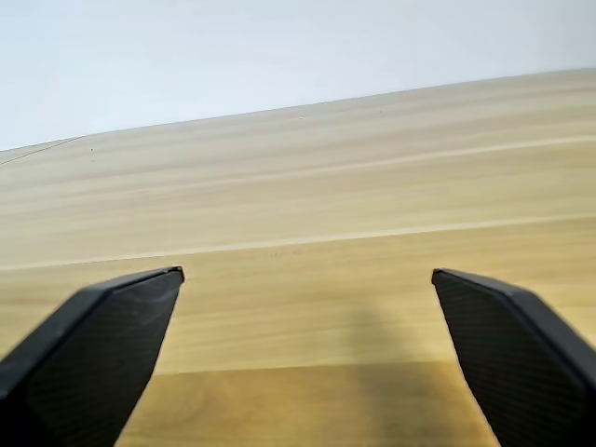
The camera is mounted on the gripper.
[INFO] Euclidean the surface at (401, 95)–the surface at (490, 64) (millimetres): 163
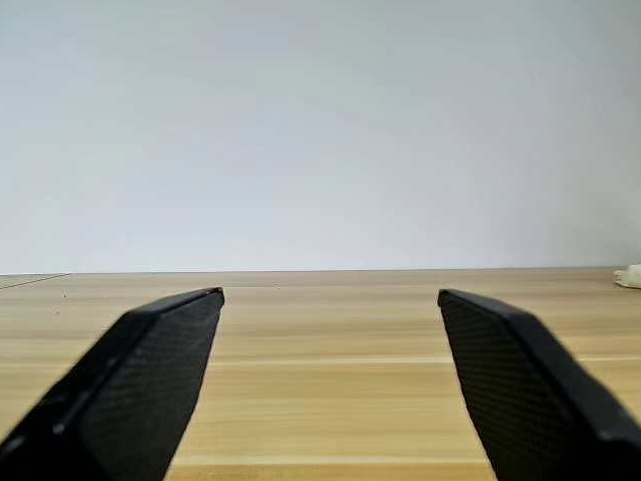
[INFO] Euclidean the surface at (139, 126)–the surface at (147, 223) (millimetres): 178
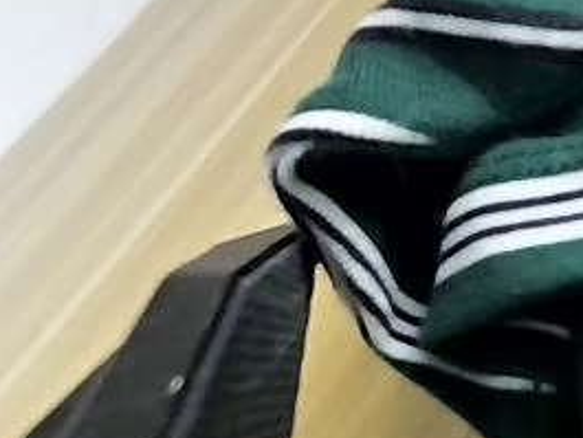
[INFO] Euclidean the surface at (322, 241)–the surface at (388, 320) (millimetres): 14
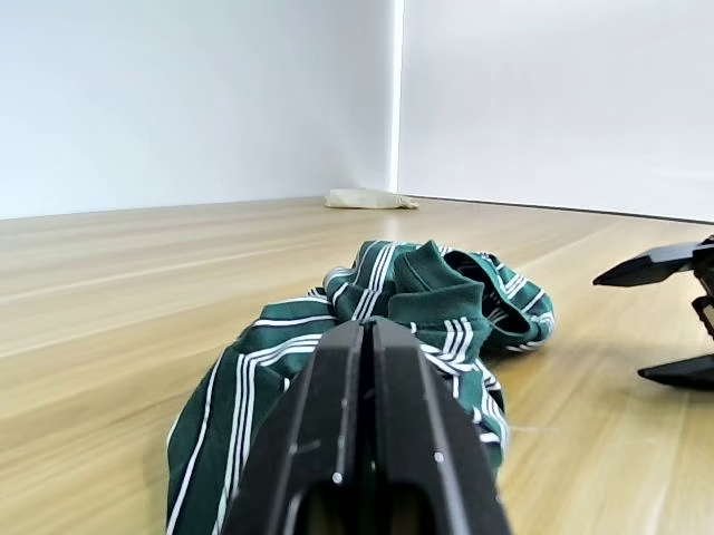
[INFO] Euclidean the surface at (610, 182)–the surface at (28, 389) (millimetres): 1008
